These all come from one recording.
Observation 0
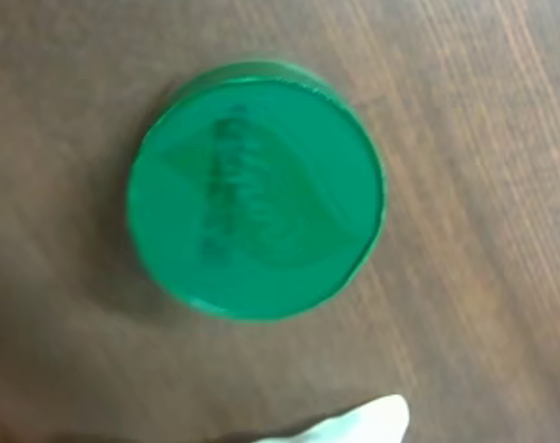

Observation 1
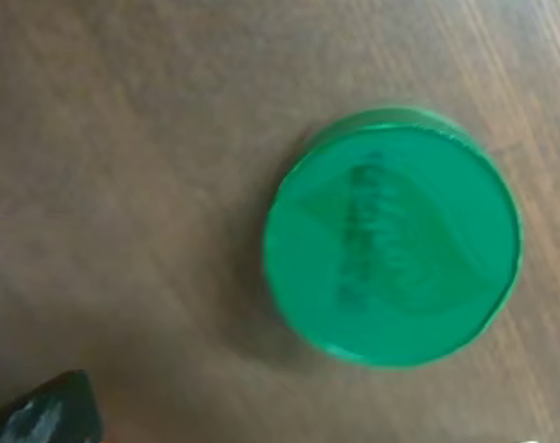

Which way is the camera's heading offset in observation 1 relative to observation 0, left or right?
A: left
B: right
A
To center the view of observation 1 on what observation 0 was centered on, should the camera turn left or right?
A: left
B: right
B
